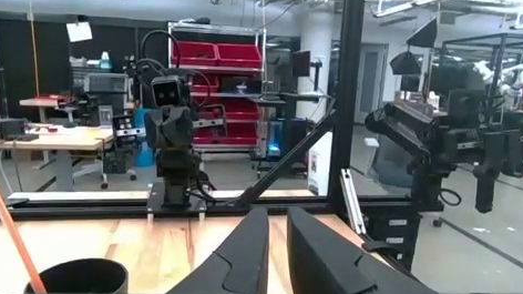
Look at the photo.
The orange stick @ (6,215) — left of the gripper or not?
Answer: yes
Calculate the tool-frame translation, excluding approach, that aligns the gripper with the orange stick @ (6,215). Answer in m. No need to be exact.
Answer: 0.19 m to the left, then 0.07 m down
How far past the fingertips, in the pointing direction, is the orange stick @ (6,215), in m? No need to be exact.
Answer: approx. 0.14 m
